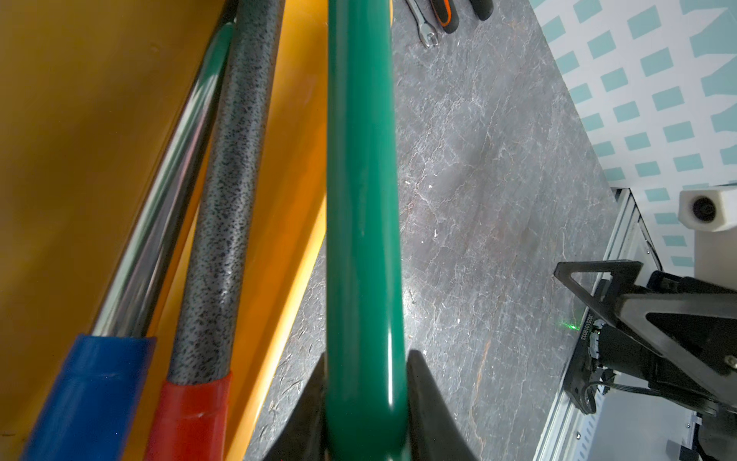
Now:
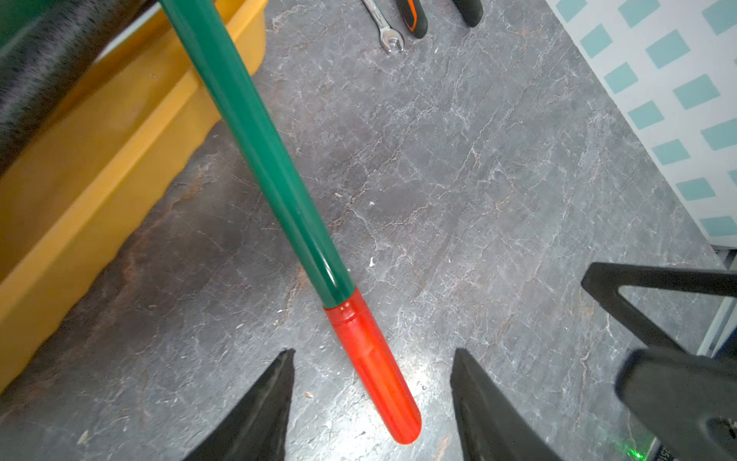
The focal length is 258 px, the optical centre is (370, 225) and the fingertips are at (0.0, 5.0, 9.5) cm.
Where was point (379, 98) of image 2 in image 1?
[424, 92]
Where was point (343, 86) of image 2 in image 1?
[398, 82]
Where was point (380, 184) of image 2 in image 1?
[433, 170]
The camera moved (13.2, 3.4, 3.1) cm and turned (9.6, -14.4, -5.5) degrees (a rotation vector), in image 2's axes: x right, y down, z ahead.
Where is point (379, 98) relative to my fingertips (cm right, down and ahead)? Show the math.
Match in image 1: (424, 92)
Lens distortion: small
Corrected for the turn = (424, 92) rotated by (-9.6, 14.4, 5.5) degrees = (502, 142)
Parallax in x = 502 − 379 = 123 px
Pixels from centre = 502 − 370 = 132 px
Depth = (focal length × move right − pixels from centre × move ahead) ÷ parallax = (258 × 13.2 − 132 × 3.1) ÷ 123 = (3405.6 − 409.2) ÷ 123 = 2996.4 ÷ 123 = 24.4 cm
Right of the camera ≈ 0.9 cm
Down from the camera ≈ -11.2 cm
Offset = (right, down, depth) − fingertips = (0.9, -11.2, 24.4) − (0.0, 5.0, 9.5) = (0.9, -16.2, 14.9) cm
If I closed now, would that point be between the fingertips? no
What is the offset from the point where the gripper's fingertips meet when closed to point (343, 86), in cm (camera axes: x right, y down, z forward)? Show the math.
Match in image 1: (398, 82)
Lens distortion: small
Corrected for the turn = (398, 82) rotated by (-9.6, 14.4, 5.5) degrees = (474, 133)
Parallax in x = 474 − 343 = 131 px
Pixels from centre = 474 − 370 = 104 px
Depth = (focal length × move right − pixels from centre × move ahead) ÷ parallax = (258 × 13.2 − 104 × 3.1) ÷ 131 = (3405.6 − 322.4) ÷ 131 = 3083.2 ÷ 131 = 23.5 cm
Right of the camera ≈ -2.4 cm
Down from the camera ≈ -11.8 cm
Offset = (right, down, depth) − fingertips = (-2.4, -11.8, 23.5) − (0.0, 5.0, 9.5) = (-2.4, -16.8, 14.0) cm
If I closed now, would that point be between the fingertips? no
